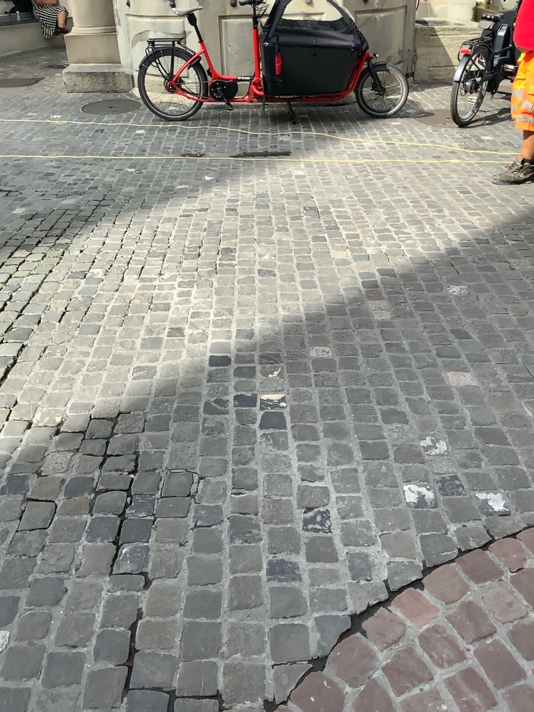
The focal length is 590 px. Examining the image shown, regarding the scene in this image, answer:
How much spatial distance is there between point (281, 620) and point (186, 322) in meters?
1.57

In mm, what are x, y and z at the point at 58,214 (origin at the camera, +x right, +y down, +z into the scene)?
(-1427, -922, 4070)

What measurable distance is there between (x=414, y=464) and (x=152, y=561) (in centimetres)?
91

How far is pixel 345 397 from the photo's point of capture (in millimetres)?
2305

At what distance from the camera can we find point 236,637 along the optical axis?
4.91 feet

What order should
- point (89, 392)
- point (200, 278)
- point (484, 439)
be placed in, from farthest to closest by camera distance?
1. point (200, 278)
2. point (89, 392)
3. point (484, 439)

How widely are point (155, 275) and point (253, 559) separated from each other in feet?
6.26

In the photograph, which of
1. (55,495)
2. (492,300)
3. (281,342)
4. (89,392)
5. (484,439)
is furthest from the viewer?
(492,300)

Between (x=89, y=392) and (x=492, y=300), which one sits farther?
(x=492, y=300)

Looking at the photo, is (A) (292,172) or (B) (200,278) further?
(A) (292,172)

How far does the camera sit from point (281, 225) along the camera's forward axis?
378 cm

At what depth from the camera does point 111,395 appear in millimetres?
2354

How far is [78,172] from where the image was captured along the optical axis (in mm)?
4910

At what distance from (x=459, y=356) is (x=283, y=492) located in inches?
42.5

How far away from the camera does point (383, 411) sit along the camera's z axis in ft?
7.33

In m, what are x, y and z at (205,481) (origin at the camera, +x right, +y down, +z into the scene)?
(-0.20, 0.44, 1.95)

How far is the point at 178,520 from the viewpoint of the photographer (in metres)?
1.82

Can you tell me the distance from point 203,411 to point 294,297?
961mm

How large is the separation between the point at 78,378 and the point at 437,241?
2.22 m

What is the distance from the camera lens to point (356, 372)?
2.44m

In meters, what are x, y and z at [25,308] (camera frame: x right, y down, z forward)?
(-1.20, -0.20, 2.96)

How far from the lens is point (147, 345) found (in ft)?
8.71
